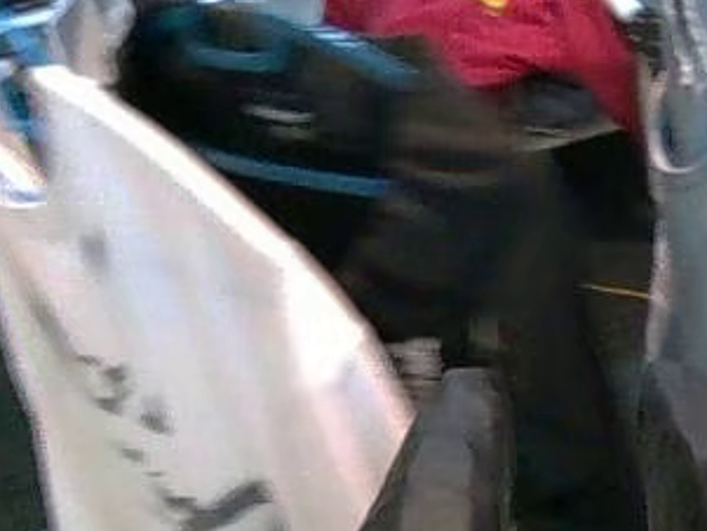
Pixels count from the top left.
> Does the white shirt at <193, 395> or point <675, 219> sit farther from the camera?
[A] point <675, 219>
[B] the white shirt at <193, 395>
[B]
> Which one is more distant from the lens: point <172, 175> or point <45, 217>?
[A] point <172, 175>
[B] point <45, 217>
[B]
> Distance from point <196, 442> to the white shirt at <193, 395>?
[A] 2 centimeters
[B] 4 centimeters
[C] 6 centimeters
[B]
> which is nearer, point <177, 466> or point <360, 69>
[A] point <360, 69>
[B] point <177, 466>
[A]
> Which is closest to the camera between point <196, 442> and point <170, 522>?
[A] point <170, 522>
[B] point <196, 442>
[B]
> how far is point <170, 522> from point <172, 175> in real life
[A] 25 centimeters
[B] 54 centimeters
[A]
